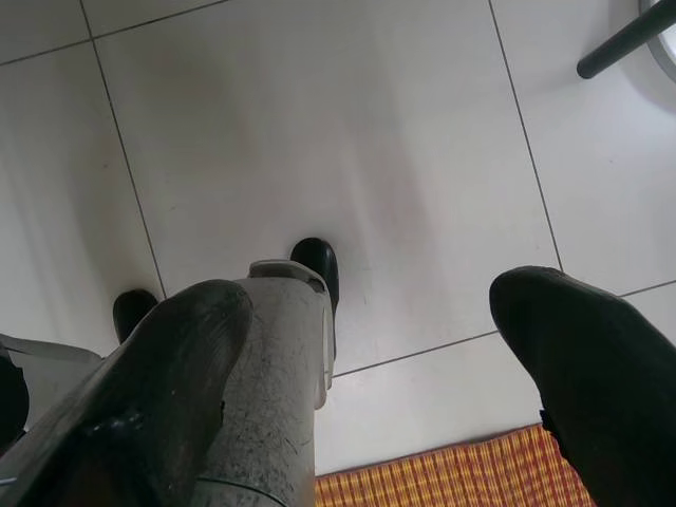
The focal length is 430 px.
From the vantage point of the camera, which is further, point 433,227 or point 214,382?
point 433,227

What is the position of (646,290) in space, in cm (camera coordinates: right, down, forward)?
(43.8, 6.6, 60.1)

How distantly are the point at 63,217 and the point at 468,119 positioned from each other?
0.57 meters

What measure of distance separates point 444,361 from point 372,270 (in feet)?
0.55

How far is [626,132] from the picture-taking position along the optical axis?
0.59m

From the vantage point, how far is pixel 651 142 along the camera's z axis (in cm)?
59.3

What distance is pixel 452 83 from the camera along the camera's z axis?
0.58 meters

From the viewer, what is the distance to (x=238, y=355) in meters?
0.10

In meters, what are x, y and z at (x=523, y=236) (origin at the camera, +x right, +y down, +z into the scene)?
(0.259, -0.011, 0.593)

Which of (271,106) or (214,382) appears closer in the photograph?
(214,382)

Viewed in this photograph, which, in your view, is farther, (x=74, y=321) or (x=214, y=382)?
(x=74, y=321)

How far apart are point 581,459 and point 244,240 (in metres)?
0.54

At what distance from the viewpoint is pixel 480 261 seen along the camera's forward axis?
1.961 ft

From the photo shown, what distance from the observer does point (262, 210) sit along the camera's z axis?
58.6cm

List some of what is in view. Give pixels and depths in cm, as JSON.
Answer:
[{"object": "orange checked mat", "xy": [454, 476], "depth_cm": 59.8}]

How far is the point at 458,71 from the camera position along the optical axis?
582 millimetres

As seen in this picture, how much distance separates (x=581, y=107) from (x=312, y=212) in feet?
1.31

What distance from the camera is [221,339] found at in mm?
81
